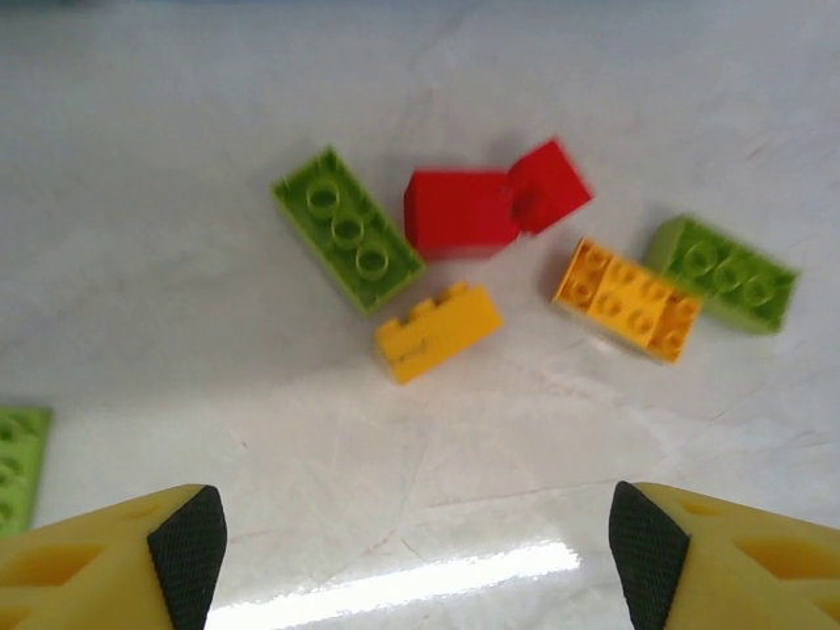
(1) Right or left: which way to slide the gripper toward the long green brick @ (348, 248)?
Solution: left
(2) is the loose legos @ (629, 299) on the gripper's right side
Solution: Yes.
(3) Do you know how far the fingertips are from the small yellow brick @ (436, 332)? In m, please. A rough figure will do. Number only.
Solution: 0.11
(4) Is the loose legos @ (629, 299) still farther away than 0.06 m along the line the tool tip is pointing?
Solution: Yes.
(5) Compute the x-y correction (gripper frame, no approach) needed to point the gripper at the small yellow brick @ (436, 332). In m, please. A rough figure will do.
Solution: right: 0.01, down: 0.02
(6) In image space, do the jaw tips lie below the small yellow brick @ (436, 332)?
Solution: Yes.
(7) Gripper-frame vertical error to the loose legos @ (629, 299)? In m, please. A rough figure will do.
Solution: down: 0.02
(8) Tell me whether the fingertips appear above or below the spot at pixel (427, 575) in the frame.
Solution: Above.
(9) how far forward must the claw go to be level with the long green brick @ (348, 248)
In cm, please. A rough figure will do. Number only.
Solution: 13
